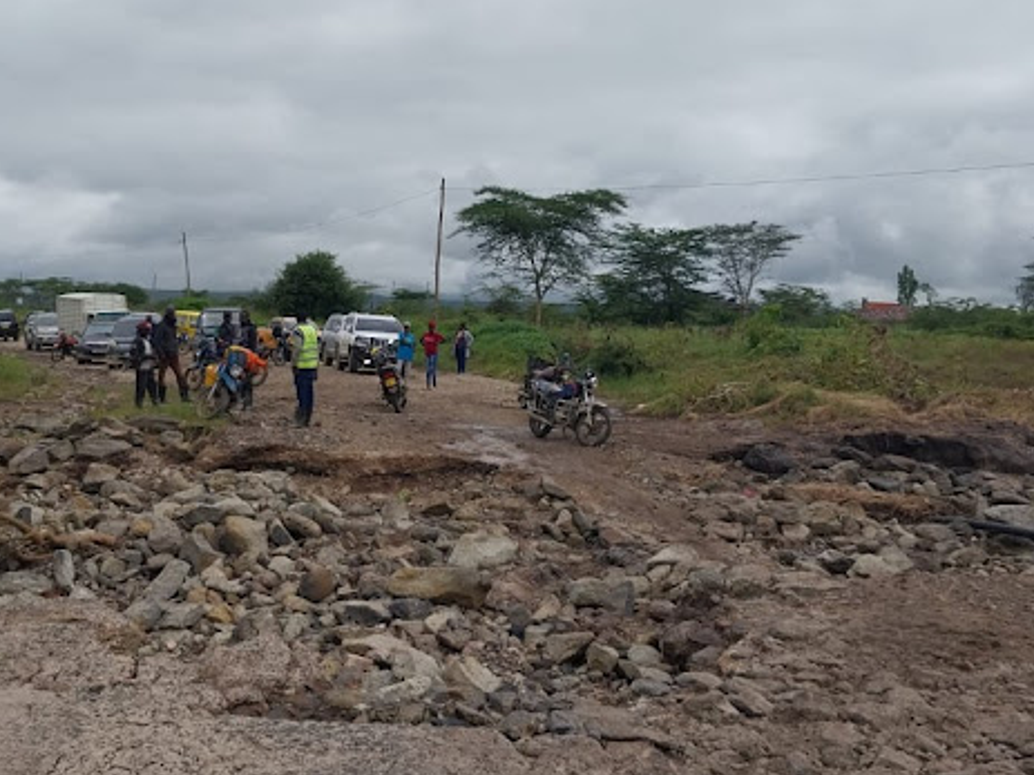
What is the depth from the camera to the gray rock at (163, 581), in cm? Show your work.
Edge pixels: (186, 561), (152, 601)
Actual size across the view ≈ 35.0 cm
Apparent size = √((186 − 152)² + (601 − 561)²) = 52 px
Focal length ≈ 1080 px
Distance from the camera = focal length × actual size ÷ apparent size = 1080 × 35.0 ÷ 52 = 726.9 cm
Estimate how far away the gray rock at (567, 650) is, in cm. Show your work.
Edge pixels: (541, 648), (593, 640)
Actual size across the view ≈ 31.1 cm
Apparent size = √((593 − 541)² + (648 − 640)²) = 53 px
Distance from the camera = focal length × actual size ÷ apparent size = 1080 × 31.1 ÷ 53 = 633.7 cm
